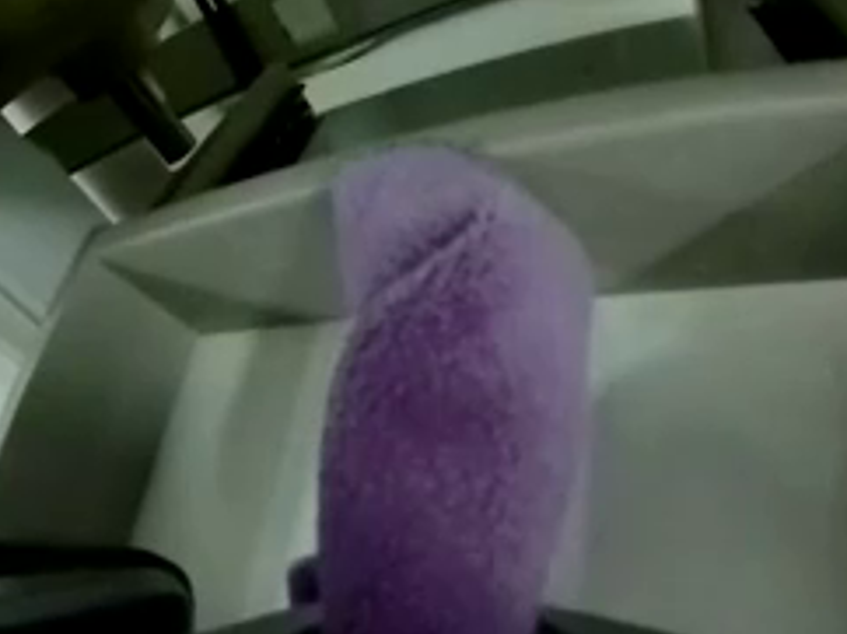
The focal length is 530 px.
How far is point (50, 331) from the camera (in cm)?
14.7
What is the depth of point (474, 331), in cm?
7.7
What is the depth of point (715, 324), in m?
0.121
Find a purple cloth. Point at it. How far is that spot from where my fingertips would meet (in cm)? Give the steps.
Where the fingertips would meet: pixel (412, 586), depth ≈ 10.7 cm
Purple cloth: pixel (456, 401), depth ≈ 7.5 cm
Forward = object depth - fingertip depth = 7.5 - 10.7 = -3.2 cm
Right of the fingertips ≈ 0.9 cm
Down from the fingertips ≈ -4.4 cm
Distance = √(forward² + right² + down²) = √((-3.2)² + 0.9² + (-4.4)²) = 5.5 cm
